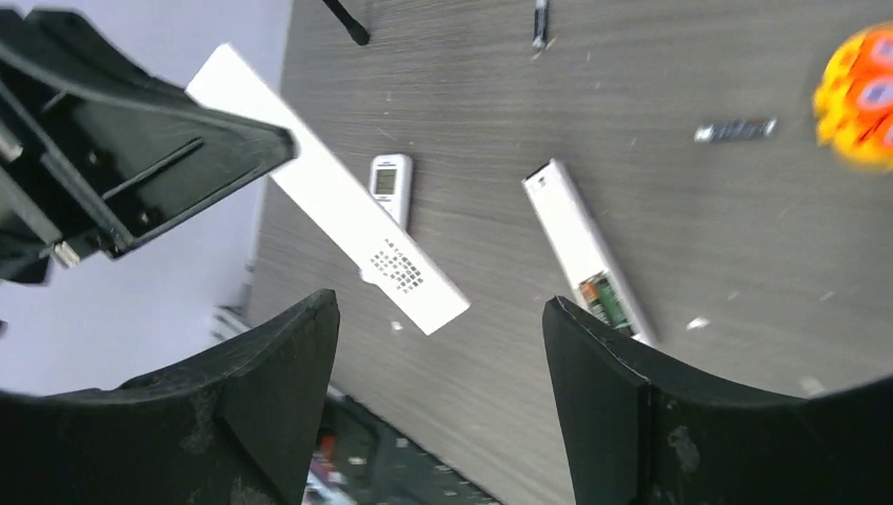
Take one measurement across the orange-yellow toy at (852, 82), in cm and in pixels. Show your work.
Real size ≈ 6.2 cm
Endpoints: (852, 36), (852, 160)
Apparent size = 160 - 36 = 124 px
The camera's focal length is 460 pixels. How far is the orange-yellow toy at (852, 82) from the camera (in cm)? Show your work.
Depth = focal length · real size / apparent size = 460 · 6.2 / 124 = 23.0 cm
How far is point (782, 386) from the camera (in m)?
0.260
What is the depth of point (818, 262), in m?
0.252
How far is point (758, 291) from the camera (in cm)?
27.0
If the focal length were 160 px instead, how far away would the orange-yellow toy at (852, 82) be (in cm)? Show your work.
Depth = focal length · real size / apparent size = 160 · 6.2 / 124 = 8.0 cm
